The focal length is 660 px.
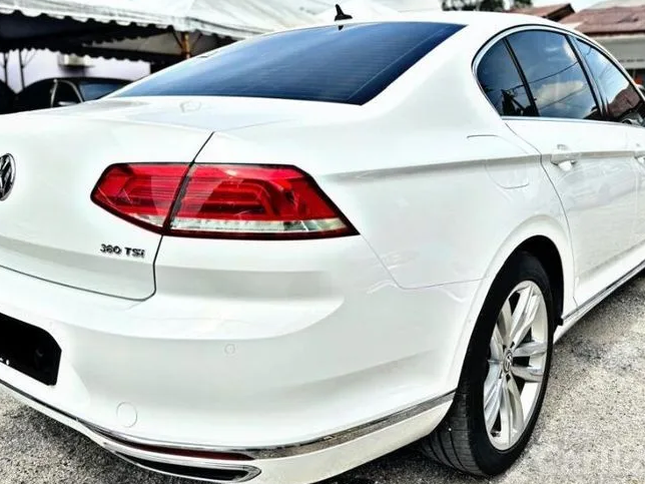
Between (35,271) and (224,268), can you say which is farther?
(35,271)

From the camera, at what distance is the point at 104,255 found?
1.53 m

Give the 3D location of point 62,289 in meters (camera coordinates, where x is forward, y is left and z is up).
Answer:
(1.64, 0.66, -0.12)

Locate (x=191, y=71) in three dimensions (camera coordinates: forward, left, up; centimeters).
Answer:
(246, 49, 64)

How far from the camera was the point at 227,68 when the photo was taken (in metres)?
2.35

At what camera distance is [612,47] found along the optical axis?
25466 millimetres

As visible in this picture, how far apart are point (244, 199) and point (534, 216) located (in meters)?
1.05

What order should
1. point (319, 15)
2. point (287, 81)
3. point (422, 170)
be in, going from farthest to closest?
point (319, 15)
point (287, 81)
point (422, 170)

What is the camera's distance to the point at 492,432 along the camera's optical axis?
208 cm

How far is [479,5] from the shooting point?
4183 cm

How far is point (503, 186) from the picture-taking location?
6.35ft

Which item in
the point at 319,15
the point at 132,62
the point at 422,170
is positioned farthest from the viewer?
the point at 132,62

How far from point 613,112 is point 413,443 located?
6.39 feet

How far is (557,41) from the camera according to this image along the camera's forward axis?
2759 mm

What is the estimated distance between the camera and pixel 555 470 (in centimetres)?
216

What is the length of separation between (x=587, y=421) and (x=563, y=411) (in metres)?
0.10

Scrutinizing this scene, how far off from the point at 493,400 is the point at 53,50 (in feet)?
50.9

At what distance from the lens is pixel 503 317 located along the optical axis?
2047 millimetres

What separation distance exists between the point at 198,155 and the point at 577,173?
1.54 m

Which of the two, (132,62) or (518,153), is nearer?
(518,153)

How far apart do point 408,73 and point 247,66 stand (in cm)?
68

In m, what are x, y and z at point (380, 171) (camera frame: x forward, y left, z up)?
(1.58, -0.14, 0.17)

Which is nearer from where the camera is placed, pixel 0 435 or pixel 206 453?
pixel 206 453
